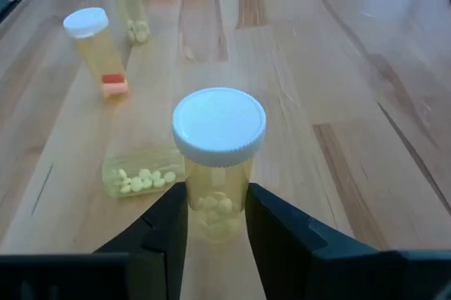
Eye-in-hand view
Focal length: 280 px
estimated width of the white cap at [218, 117]: 2.6 cm
